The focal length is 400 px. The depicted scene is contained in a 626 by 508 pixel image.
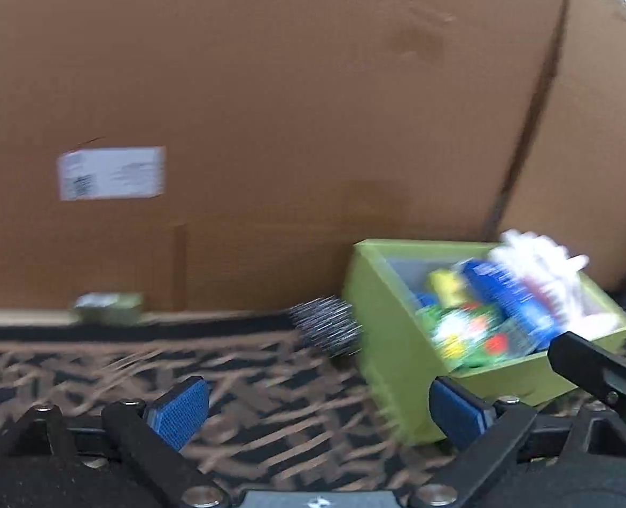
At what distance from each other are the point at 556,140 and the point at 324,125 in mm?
269

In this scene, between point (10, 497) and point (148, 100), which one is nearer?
point (10, 497)

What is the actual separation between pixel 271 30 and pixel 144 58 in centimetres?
9.1

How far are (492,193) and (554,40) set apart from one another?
0.188 metres

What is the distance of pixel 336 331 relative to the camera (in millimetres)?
321

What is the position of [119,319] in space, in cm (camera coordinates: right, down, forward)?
(-16.7, 5.4, 31.2)

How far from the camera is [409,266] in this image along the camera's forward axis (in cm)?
36.7

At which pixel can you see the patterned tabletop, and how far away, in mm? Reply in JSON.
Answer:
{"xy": [57, 377], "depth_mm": 244}

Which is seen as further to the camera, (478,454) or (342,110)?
(342,110)

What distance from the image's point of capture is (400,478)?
0.772 ft

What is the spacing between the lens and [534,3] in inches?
11.24

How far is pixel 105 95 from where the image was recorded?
0.782 ft

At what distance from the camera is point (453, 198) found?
381mm

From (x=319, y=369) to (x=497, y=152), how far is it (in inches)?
10.90

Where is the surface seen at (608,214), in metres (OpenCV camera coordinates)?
(0.429, -0.068, 0.463)

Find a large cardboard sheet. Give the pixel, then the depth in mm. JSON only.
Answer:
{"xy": [271, 110], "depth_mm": 286}

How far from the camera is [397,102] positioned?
0.311 meters

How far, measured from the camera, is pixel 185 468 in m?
0.066
